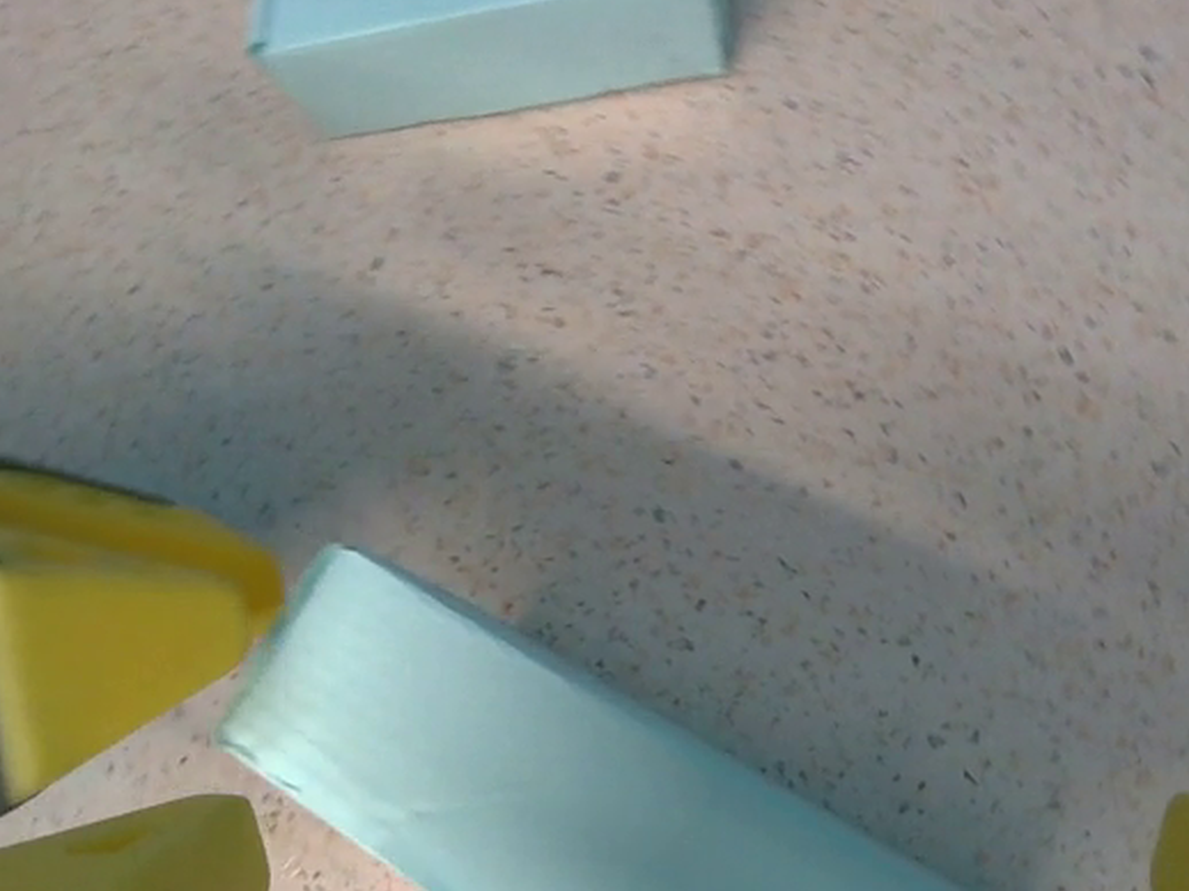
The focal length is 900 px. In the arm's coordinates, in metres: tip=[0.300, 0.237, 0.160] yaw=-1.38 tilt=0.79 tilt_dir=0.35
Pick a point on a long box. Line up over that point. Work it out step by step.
Long box: at (643, 841)
Going straight down, the gripper lands at: (754, 827)
Error right in the picture: about -0.017 m
Error up in the picture: about -0.002 m
Picture right, in the arm's axes = (cos(yaw), sin(yaw)) = (cos(-1.38), sin(-1.38)) = (0.190, -0.982)
Picture up, in the arm's axes = (-sin(yaw), cos(yaw)) = (0.982, 0.190)
Move = error right * picture right + error up * picture up = -0.017 * (0.190, -0.982) + (-0.002) * (0.982, 0.190) = (-0.005, 0.016) m
Goal = tip + move = (0.300, 0.237) + (-0.005, 0.016) = (0.295, 0.253) m
Distance to move = sqrt((-0.005)^2 + 0.016^2) = 0.017 m
Lined up already (within 0.02 m)? 0.017 < 0.02, so yes
